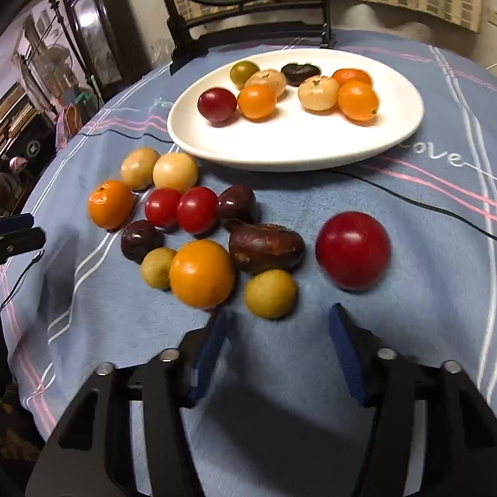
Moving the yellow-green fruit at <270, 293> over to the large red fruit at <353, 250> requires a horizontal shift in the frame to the right.
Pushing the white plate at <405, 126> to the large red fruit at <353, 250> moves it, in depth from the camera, closer
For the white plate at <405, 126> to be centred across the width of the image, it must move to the left.
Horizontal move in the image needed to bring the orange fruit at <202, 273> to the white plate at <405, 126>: right.
